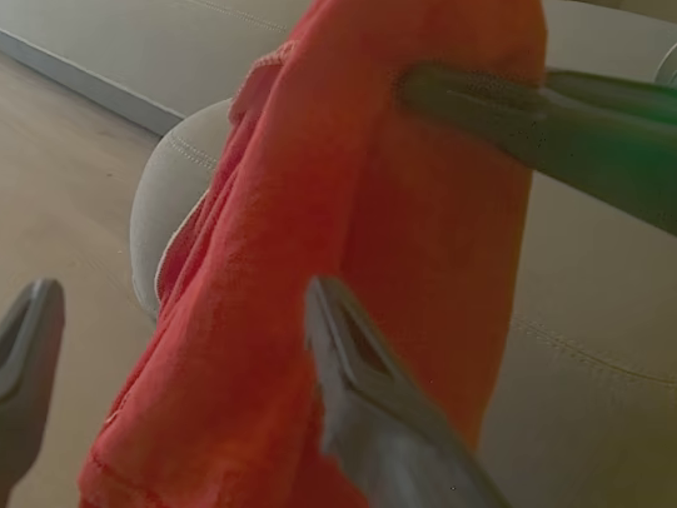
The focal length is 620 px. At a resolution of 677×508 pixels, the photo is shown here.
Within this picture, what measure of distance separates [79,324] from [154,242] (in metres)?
0.271

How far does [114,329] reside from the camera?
0.836m

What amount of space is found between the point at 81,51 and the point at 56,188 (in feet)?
1.219

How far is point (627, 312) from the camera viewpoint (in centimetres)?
48.4

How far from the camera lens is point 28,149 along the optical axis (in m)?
1.166

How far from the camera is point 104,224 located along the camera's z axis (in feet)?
3.343

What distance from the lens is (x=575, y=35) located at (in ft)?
3.169

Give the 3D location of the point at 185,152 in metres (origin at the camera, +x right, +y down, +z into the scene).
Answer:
(-0.158, -0.106, 0.612)

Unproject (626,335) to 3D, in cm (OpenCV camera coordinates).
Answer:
(19.3, 5.6, 47.4)

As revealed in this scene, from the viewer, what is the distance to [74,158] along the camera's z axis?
1175mm

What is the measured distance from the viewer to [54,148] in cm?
119.3

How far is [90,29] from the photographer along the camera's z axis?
1.209m

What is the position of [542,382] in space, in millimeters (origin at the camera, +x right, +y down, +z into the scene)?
(141, 91, 483)

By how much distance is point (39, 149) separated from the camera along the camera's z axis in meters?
1.174
